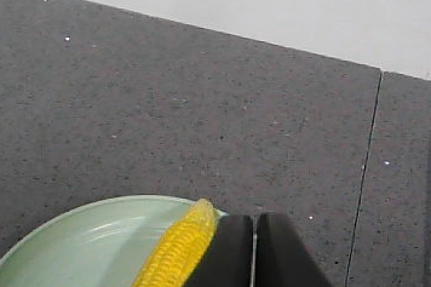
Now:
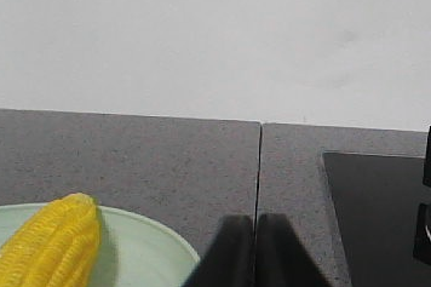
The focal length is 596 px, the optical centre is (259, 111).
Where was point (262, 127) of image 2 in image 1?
[380, 79]
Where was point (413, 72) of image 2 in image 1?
out of view
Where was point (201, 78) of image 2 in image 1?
[330, 17]
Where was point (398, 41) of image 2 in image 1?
out of view
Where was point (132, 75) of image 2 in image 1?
[261, 3]
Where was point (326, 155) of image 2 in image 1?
out of view
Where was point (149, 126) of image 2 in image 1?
[271, 62]
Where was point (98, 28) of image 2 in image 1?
out of view
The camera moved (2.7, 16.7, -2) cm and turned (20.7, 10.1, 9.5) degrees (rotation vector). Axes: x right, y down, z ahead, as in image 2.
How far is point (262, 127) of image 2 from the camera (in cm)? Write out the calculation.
Match in image 1: (380, 79)
Lens distortion: small
With the camera's turn undone = (380, 79) rotated by (-20.7, -10.1, -9.5) degrees = (287, 287)
Disparity in y = 287 − 127 = 160 px
Pixels from centre = 287 − 111 = 176 px
Depth = (focal length × move down − pixels from centre × move ahead) ÷ disparity = (596 × 16.7 − 176 × (-2)) ÷ 160 = (9953.2 − (-352)) ÷ 160 = 10305.2 ÷ 160 = 64.4 cm
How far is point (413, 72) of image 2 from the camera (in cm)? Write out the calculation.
Match in image 1: out of view, so can't triangulate
Depth ≈ 64.8 cm
